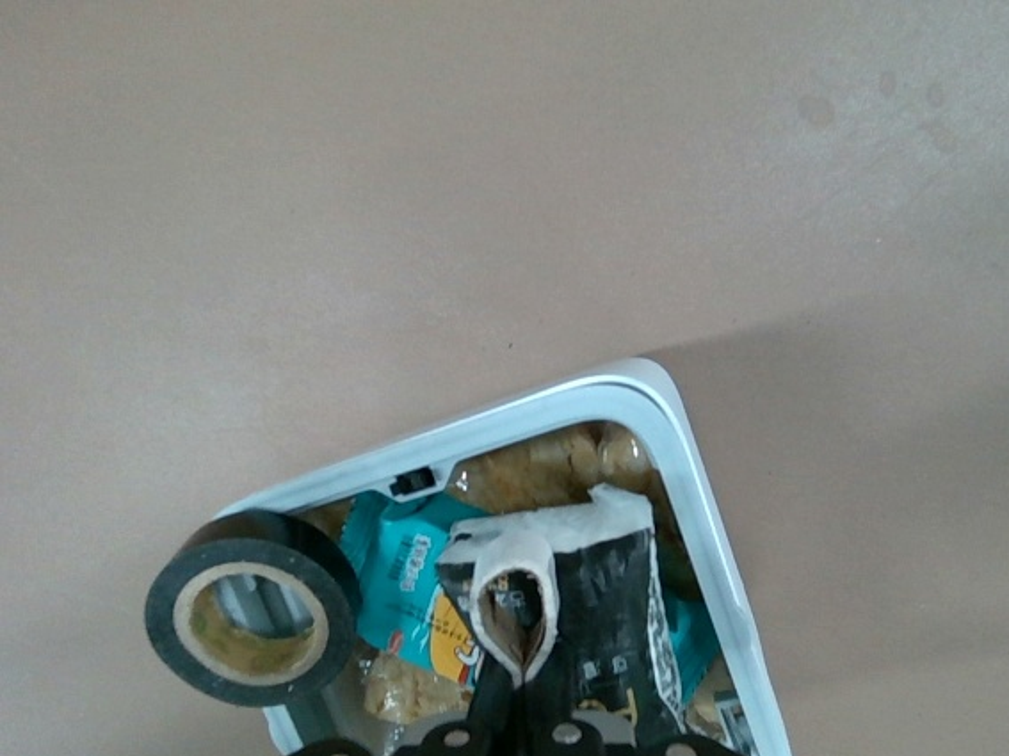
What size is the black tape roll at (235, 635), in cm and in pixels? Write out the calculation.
Physical span ~ 5.9 cm
Opposite edges: (187, 541), (328, 682)
Span in pixels = sqrt((328 - 187)**2 + (682 - 541)**2) = 199 px
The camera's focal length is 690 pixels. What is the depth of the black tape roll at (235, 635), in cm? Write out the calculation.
Depth = focal length * physical span / span in pixels = 690 * 5.9 / 199 = 20.5 cm
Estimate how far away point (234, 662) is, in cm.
20.9
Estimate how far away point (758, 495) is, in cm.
29.0
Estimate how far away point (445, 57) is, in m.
0.274
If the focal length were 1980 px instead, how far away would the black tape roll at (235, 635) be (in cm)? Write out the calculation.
Depth = focal length * physical span / span in pixels = 1980 * 5.9 / 199 = 58.7 cm
